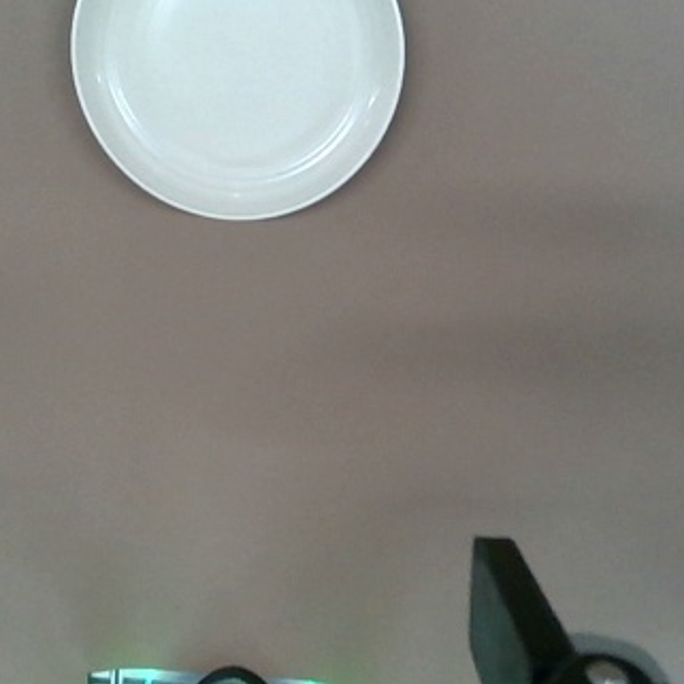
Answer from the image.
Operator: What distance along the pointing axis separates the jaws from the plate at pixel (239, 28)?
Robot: 36.2 cm.
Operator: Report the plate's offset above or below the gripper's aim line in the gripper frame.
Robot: Up by 15.7 cm.
